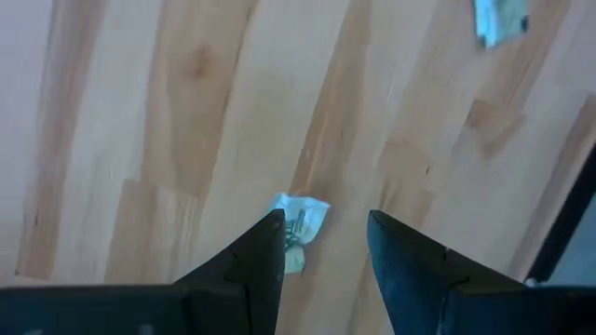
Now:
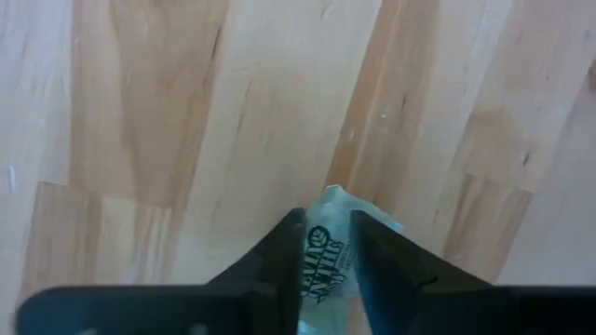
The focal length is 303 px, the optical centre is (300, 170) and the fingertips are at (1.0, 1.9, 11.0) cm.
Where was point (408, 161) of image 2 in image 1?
[346, 170]
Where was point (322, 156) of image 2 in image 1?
[289, 168]
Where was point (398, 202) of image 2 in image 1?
[338, 194]
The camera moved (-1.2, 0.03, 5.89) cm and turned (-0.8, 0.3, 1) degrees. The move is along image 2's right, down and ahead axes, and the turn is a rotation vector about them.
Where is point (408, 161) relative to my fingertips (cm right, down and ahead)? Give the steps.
Same point in image 1: (346, 170)
Lens distortion: small
Corrected for the turn = (346, 170) rotated by (0.8, -0.3, -1) degrees = (344, 165)
Shift in x = 344 - 408 = -64 px
Pixels from centre = 344 - 300 = 44 px
Depth = (focal length * move right - pixels from centre * move ahead) / shift = (303 * (-1.2) - 44 * 5.89) / (-64) = (-363.6 - 259.16) / (-64) = -622.76 / (-64) = 9.7 cm
Right of the camera = (x - centre x) * depth / focal length = (408 - 300) * 9.7 / 303 = 3.5 cm
Down from the camera = (y - centre y) * depth / focal length = (161 - 170) * 9.7 / 303 = -0.3 cm
Offset = (right, down, depth) - fingertips = (3.5, -0.3, 9.7) - (1.0, 1.9, 11.0) = (2.5, -2.2, -1.3) cm
Would closing now pinch that exact spot? no
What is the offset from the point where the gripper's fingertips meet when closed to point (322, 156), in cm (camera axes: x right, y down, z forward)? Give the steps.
Same point in image 1: (289, 168)
Lens distortion: small
Corrected for the turn = (289, 168) rotated by (0.8, -0.3, -1) degrees = (287, 164)
Shift in x = 287 - 322 = -35 px
Pixels from centre = 287 - 300 = -13 px
Depth = (focal length * move right - pixels from centre * move ahead) / shift = (303 * (-1.2) - (-13) * 5.89) / (-35) = (-363.6 - (-76.57)) / (-35) = -287.03 / (-35) = 8.2 cm
Right of the camera = (x - centre x) * depth / focal length = (322 - 300) * 8.2 / 303 = 0.6 cm
Down from the camera = (y - centre y) * depth / focal length = (156 - 170) * 8.2 / 303 = -0.4 cm
Offset = (right, down, depth) - fingertips = (0.6, -0.4, 8.2) - (1.0, 1.9, 11.0) = (-0.4, -2.3, -2.8) cm
Would closing now pinch that exact spot? no
